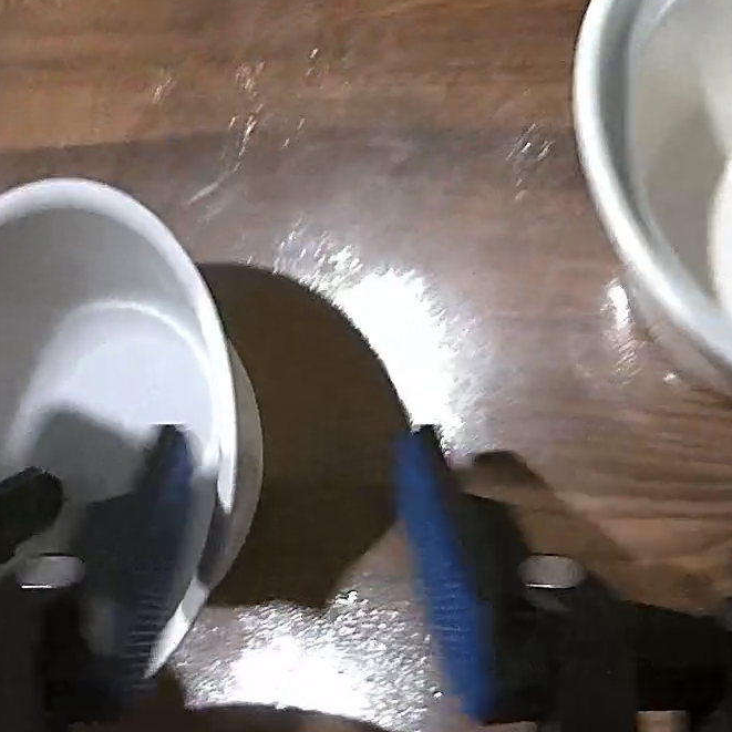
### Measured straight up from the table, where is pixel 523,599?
58mm

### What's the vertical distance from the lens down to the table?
147mm

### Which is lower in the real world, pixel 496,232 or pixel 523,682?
Pixel 496,232

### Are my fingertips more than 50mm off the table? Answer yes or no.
No

